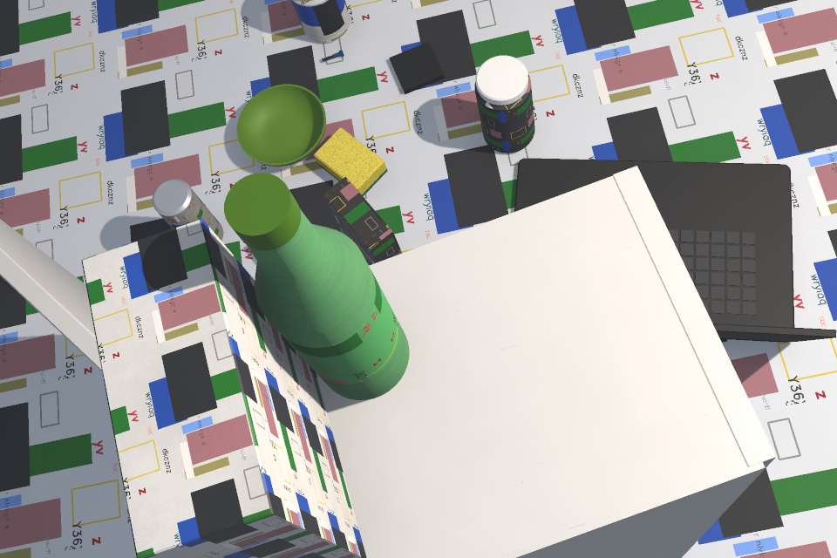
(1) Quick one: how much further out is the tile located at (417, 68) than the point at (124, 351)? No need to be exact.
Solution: Close to 1.0 m.
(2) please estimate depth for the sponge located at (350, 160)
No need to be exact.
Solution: Depth: 1.4 m.
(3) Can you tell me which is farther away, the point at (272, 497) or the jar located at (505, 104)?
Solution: Farther: the jar located at (505, 104)
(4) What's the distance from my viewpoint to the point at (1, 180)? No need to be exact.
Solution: Somewhere near 1.5 m.
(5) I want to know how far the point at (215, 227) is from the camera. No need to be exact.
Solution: About 1.4 m.
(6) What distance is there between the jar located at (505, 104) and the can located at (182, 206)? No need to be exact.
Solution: It comes to 0.4 m.
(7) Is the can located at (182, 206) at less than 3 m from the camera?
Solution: Yes.
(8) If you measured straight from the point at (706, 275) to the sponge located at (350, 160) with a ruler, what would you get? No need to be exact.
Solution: Roughly 0.5 m in a straight line.
